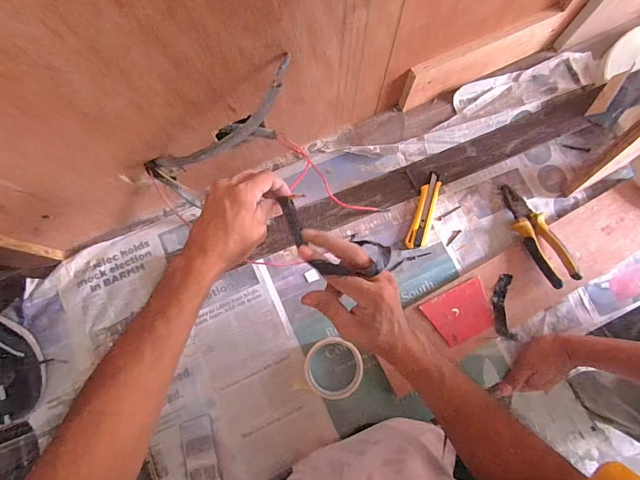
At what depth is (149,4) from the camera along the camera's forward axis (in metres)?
0.301

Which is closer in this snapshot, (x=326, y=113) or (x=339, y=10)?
(x=339, y=10)

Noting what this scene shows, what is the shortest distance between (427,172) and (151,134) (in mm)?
447

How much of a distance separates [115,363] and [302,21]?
38.7 cm

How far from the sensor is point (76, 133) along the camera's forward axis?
0.396 meters

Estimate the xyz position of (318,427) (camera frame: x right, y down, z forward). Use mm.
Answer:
(-1, 289, 554)

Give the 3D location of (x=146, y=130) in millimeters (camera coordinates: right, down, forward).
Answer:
(-211, -133, 440)

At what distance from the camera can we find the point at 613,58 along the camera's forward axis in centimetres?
66.0

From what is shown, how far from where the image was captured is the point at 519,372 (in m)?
0.570

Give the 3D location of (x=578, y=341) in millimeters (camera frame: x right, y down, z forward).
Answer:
(381, 149, 527)

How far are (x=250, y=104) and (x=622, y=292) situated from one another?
2.208 feet

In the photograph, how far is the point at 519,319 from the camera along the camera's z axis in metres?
0.588

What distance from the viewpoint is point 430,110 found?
674 mm

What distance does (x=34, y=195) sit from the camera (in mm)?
459

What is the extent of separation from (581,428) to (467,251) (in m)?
0.597

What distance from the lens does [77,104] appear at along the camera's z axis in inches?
14.24

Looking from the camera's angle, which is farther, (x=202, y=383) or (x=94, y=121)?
(x=202, y=383)

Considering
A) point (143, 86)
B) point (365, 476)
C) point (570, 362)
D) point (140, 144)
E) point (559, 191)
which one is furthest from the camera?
point (559, 191)

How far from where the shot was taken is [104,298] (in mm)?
604

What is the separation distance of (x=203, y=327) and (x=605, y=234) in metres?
0.691

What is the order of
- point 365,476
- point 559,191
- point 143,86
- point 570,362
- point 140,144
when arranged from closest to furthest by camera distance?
1. point 365,476
2. point 143,86
3. point 140,144
4. point 570,362
5. point 559,191

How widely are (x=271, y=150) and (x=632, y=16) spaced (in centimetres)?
72.5

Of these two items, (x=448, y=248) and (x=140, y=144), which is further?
(x=448, y=248)
